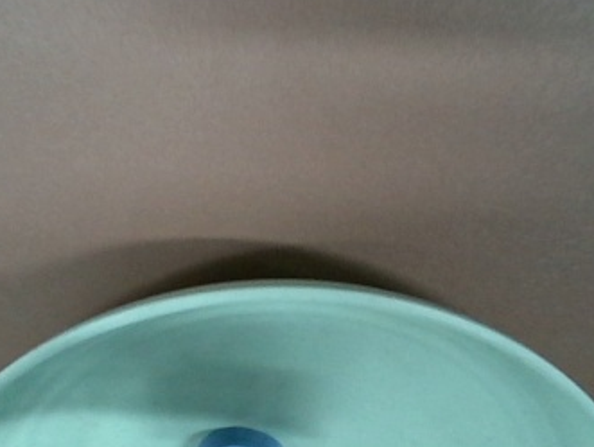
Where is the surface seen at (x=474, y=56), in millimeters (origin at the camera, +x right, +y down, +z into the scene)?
(39, -36, 155)

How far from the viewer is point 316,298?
14.6 cm

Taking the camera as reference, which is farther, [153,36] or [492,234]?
[492,234]

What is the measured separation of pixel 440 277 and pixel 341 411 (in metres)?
0.05

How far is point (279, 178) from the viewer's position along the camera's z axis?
0.17 m

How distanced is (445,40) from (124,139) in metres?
0.07

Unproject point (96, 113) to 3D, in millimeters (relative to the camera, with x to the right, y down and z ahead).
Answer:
(-46, -25, 157)

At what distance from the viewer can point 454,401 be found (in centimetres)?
18.7

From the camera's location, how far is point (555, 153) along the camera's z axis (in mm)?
165

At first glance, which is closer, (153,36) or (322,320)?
(153,36)

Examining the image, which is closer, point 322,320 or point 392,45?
point 392,45

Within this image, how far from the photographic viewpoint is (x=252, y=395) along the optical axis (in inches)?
7.32

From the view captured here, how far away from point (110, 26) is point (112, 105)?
17 mm

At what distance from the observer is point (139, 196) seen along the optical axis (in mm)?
165

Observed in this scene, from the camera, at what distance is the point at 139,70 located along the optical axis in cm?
15.4

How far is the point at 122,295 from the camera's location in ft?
0.58

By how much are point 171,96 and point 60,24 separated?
28mm

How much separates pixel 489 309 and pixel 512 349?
0.03m

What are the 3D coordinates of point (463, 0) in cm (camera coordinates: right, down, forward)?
(3.5, -4.7, 15.1)

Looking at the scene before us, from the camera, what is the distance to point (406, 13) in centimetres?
15.1

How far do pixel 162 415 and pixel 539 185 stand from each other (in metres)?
0.12
